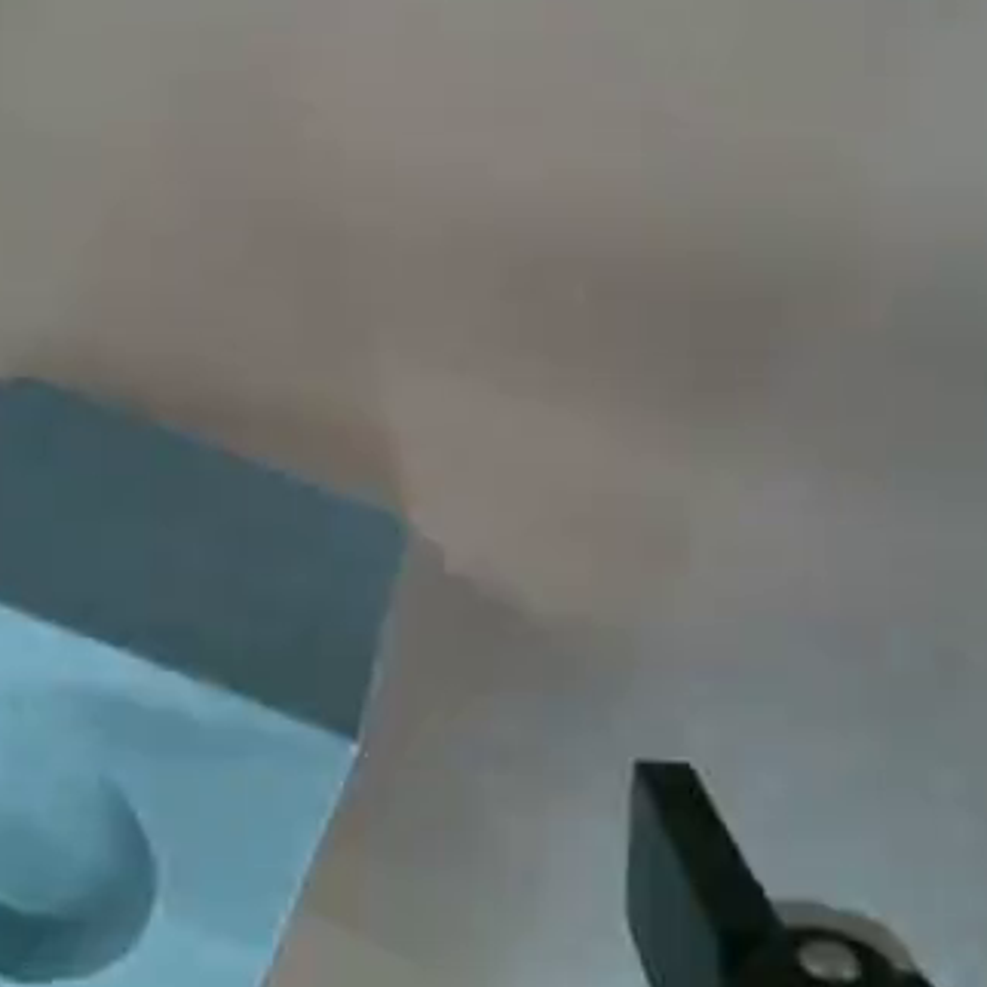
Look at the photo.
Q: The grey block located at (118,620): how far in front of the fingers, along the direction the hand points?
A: 1.1in
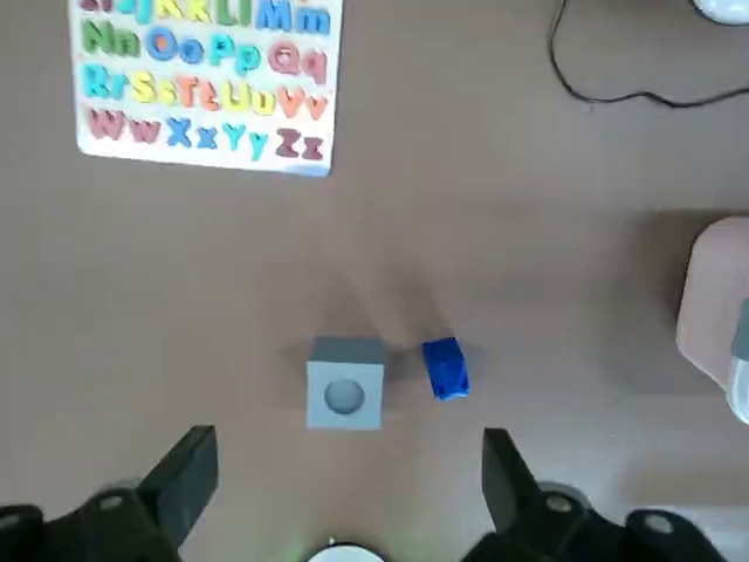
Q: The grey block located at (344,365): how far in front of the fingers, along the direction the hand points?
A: 14.6in
